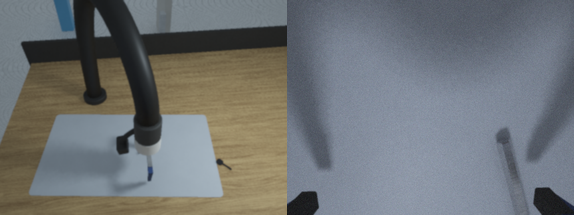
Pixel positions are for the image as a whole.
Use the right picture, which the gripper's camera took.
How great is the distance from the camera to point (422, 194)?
4.45 inches

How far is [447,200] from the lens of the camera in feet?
0.375

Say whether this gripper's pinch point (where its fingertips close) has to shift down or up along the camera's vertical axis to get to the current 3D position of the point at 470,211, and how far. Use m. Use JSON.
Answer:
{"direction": "down", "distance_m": 0.019}

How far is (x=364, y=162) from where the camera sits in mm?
108

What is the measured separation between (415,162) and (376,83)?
0.162ft

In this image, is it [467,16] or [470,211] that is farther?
[470,211]

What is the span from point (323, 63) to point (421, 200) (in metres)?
0.095

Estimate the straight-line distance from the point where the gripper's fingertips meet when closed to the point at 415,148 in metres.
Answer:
0.026

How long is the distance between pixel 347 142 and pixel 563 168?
0.420 feet

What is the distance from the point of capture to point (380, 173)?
10.9 cm

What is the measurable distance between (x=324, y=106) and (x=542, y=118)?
12.0 centimetres

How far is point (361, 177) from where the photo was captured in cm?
10.9

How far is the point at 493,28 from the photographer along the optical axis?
0.096 m

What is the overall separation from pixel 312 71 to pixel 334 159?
0.163 feet

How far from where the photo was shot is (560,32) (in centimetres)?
9.7

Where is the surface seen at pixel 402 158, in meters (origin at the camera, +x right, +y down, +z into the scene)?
(-0.016, 0.029, 0.108)

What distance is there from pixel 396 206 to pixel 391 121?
2.11 inches

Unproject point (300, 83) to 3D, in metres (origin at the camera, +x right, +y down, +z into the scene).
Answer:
(-0.067, -0.012, 0.098)

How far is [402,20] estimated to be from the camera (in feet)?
0.306

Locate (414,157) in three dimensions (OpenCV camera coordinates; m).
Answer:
(-0.009, 0.029, 0.108)

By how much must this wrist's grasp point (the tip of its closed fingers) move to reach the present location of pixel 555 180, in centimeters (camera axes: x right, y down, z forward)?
(7.8, -0.1, 1.9)

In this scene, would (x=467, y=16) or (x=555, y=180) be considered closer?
(x=467, y=16)

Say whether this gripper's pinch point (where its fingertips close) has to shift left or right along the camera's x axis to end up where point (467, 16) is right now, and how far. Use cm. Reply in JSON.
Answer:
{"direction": "right", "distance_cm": 2.0}

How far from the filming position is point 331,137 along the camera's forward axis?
0.341ft
